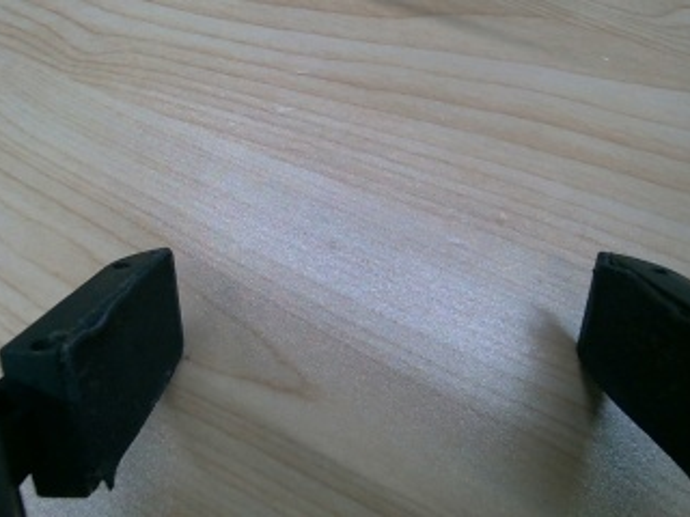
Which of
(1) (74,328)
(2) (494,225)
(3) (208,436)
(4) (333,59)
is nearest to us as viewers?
(1) (74,328)

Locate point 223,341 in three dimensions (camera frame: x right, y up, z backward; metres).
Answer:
(-0.026, -0.018, -0.100)

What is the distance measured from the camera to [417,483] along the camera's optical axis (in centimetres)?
8.8

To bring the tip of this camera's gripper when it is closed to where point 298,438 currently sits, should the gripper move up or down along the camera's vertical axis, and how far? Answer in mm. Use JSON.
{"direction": "down", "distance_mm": 27}

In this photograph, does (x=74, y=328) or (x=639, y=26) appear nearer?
(x=74, y=328)

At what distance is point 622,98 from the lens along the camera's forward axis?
5.21 inches

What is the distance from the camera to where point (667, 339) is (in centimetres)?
7.0

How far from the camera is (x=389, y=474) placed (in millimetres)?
89

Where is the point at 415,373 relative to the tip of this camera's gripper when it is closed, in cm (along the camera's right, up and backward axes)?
(0.7, -1.5, 1.5)

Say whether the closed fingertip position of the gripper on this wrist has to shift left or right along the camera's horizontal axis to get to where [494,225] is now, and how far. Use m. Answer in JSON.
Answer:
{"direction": "right", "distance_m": 0.029}

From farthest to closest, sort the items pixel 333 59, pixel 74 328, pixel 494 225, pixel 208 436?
pixel 333 59 > pixel 494 225 > pixel 208 436 > pixel 74 328

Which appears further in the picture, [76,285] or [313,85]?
[313,85]

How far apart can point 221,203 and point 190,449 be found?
57mm

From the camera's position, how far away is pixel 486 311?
103 millimetres

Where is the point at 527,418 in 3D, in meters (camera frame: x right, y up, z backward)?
(0.036, -0.032, -0.093)

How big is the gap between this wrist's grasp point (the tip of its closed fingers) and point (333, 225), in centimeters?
2.0

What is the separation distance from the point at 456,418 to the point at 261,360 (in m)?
0.041

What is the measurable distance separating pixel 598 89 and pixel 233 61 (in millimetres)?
105

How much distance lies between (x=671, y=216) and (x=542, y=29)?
0.070m

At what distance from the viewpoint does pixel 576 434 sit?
0.092 meters

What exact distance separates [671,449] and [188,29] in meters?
0.157

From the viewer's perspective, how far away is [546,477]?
89 mm

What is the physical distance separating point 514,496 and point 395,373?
31mm

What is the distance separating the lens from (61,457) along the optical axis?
60 millimetres

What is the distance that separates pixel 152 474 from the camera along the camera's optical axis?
0.288ft

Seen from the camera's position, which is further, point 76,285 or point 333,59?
point 333,59

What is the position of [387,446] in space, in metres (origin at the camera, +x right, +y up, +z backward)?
(0.008, -0.037, -0.091)
